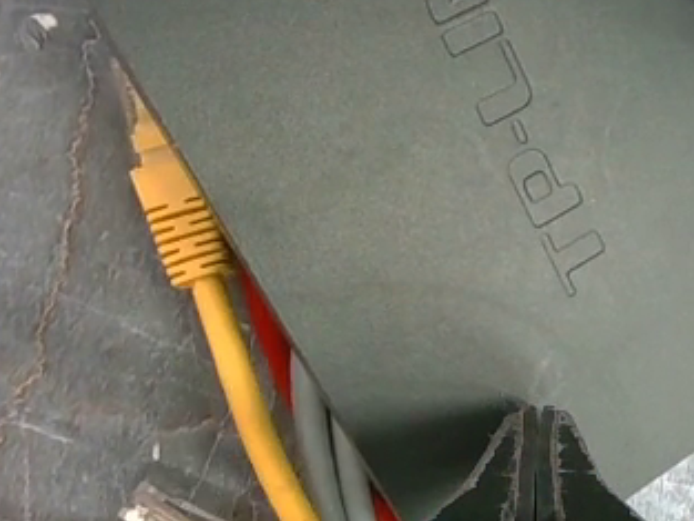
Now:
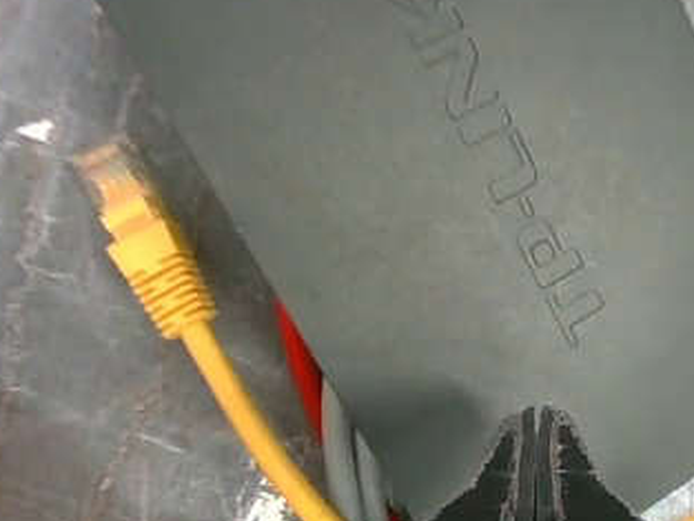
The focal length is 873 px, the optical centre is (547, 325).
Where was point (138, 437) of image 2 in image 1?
[16, 426]
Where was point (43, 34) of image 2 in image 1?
out of view
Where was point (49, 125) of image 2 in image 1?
out of view
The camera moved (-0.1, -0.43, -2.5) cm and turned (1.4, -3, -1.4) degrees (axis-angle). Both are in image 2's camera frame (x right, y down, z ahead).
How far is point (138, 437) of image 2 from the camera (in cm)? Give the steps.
Same point in image 1: (16, 426)
Lens distortion: small
Corrected for the turn = (16, 426) rotated by (-1.4, 3, 1.4) degrees = (73, 432)
Disparity in x = 73 - 138 = -65 px
Pixels from centre = 73 - 547 = -474 px
Depth = (focal length · move right - pixels from centre · move ahead) / disparity = (873 · (-0.1) - (-474) · (-2.5)) / (-65) = (-87.3 - 1185) / (-65) = -1272.3 / (-65) = 19.6 cm
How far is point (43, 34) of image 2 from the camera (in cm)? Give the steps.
Same point in image 1: out of view, so can't triangulate
Estimated depth ≈ 18.1 cm
